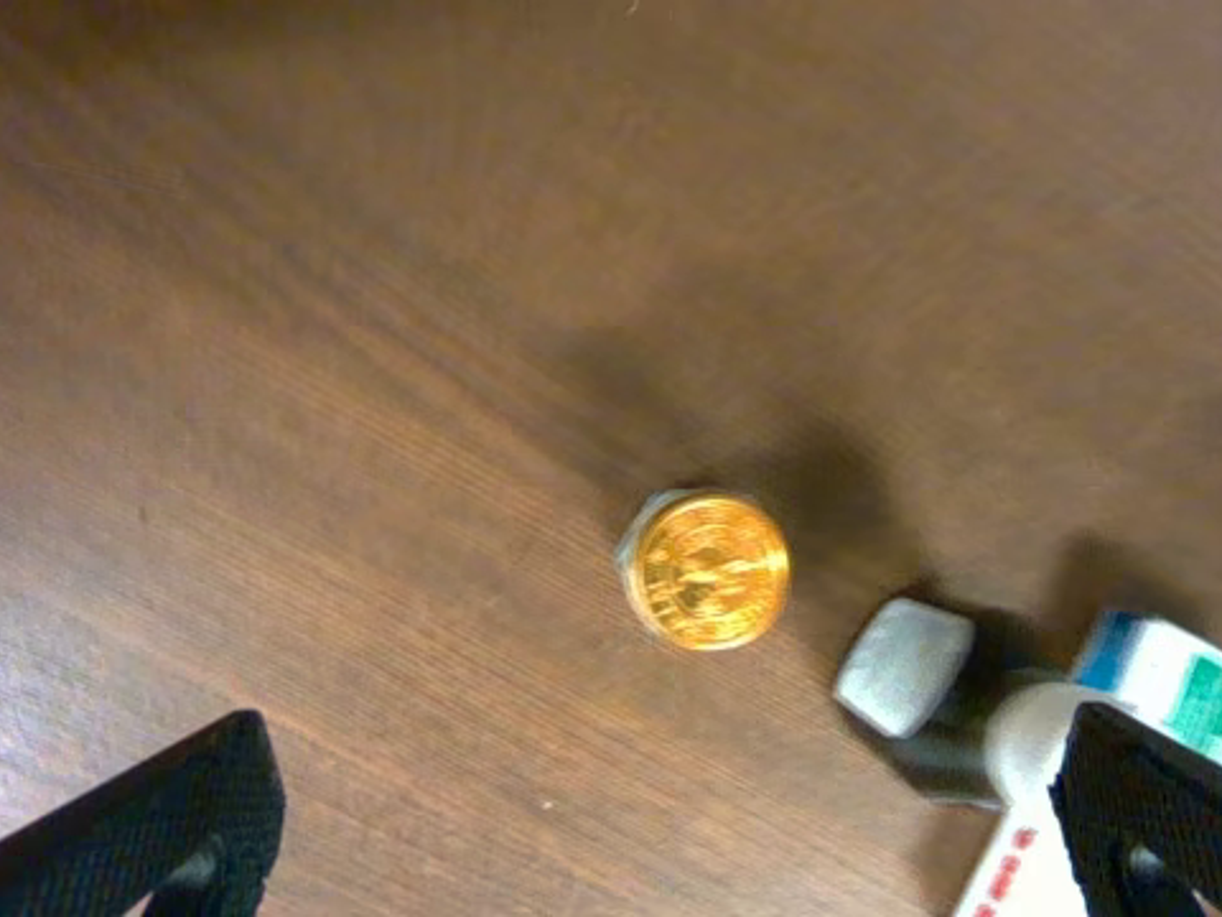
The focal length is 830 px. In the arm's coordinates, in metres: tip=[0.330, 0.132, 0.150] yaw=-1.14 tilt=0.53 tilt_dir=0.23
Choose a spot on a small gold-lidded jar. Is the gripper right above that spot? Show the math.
Small gold-lidded jar: pixel (706, 546)
Going straight down, the gripper lands at: (614, 603)
Error right in the image ≈ 0.021 m
Error up in the image ≈ 0.019 m
Image right, in the arm's axes = (cos(yaw), sin(yaw)) = (cos(-1.14), sin(-1.14)) = (0.418, -0.909)
Image up, in the arm's axes = (-sin(yaw), cos(yaw)) = (0.909, 0.418)
Move = error right · image right + error up · image up = 0.021 · (0.418, -0.909) + 0.019 · (0.909, 0.418) = (0.026, -0.011) m
Goal = tip + move = (0.330, 0.132) + (0.026, -0.011) = (0.356, 0.121) m
Distance to move = √(0.026² + (-0.011)²) = 0.028 m
Lined up (within 0.02 m)? 0.028 ≥ 0.02, so no
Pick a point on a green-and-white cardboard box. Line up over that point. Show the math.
Green-and-white cardboard box: pixel (1187, 686)
Going straight down, the gripper lands at: (614, 603)
Error right in the image ≈ 0.172 m
Error up in the image ≈ -0.024 m
Image right, in the arm's axes = (cos(yaw), sin(yaw)) = (cos(-1.14), sin(-1.14)) = (0.418, -0.909)
Image up, in the arm's axes = (-sin(yaw), cos(yaw)) = (0.909, 0.418)
Move = error right · image right + error up · image up = 0.172 · (0.418, -0.909) + (-0.024) · (0.909, 0.418) = (0.050, -0.166) m
Goal = tip + move = (0.330, 0.132) + (0.050, -0.166) = (0.380, -0.034) m
Distance to move = √(0.050² + (-0.166)²) = 0.173 m
Lined up before moving (within 0.02 m)? 0.173 ≥ 0.02, so no
